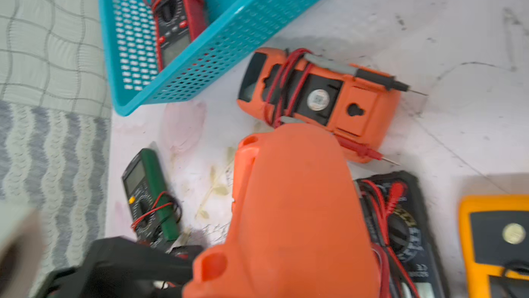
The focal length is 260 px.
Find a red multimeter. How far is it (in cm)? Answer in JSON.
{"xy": [179, 15], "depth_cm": 36.9}
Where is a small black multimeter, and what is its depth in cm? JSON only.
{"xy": [157, 228], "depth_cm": 39.9}
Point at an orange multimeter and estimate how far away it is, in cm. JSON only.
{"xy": [347, 97], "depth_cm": 24.2}
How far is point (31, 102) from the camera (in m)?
0.502
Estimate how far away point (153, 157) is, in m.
0.460
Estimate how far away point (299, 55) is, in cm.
27.1
